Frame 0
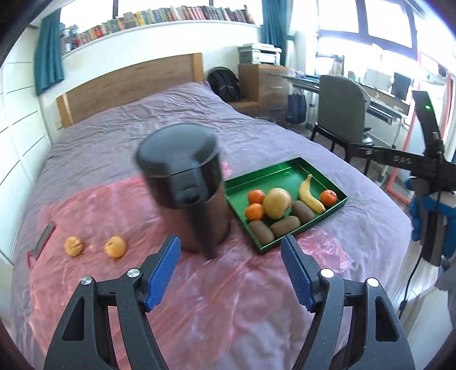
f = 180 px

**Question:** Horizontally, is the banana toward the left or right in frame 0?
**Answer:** Right

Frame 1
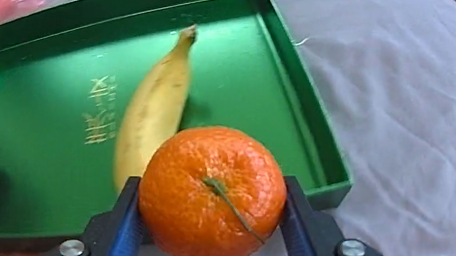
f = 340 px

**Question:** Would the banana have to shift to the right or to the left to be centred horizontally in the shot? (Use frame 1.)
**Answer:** Right

